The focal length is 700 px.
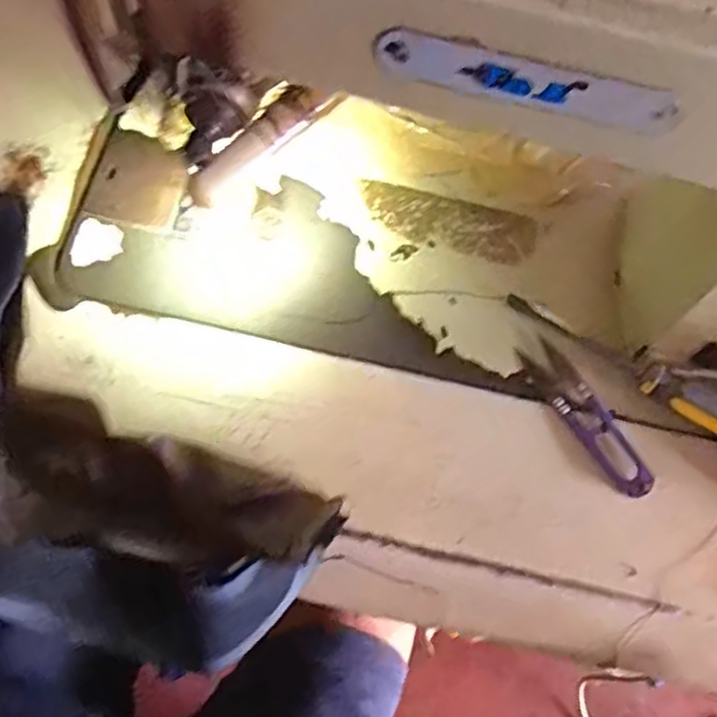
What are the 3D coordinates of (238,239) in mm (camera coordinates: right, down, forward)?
(-73, -72, 425)

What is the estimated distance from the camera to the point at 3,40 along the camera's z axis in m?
0.476

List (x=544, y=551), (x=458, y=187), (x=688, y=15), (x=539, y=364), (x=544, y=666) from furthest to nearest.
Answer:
(x=544, y=666) → (x=458, y=187) → (x=539, y=364) → (x=544, y=551) → (x=688, y=15)

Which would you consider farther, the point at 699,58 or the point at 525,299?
the point at 525,299

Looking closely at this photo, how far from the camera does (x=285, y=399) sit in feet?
1.269

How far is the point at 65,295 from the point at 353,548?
0.217 metres

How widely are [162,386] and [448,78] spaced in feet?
0.735

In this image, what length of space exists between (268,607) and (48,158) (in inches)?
11.87

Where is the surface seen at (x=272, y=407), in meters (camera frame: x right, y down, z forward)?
(-0.047, 0.027, 0.384)

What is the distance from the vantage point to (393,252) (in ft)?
1.402

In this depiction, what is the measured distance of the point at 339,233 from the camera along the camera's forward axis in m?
0.431

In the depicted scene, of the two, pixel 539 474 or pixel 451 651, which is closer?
pixel 539 474

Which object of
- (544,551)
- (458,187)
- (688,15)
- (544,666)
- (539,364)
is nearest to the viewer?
(688,15)

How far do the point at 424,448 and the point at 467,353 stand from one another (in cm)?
6.2

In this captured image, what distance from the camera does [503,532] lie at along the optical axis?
36.4cm

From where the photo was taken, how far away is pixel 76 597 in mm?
387

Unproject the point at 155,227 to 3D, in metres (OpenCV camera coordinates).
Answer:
(-0.123, -0.080, 0.424)

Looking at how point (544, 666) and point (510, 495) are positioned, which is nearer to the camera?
point (510, 495)

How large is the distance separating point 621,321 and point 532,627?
181 millimetres

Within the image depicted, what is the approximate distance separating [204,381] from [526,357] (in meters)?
0.183

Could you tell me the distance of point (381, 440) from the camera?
382mm

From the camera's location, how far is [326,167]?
446mm

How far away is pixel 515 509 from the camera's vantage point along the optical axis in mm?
368
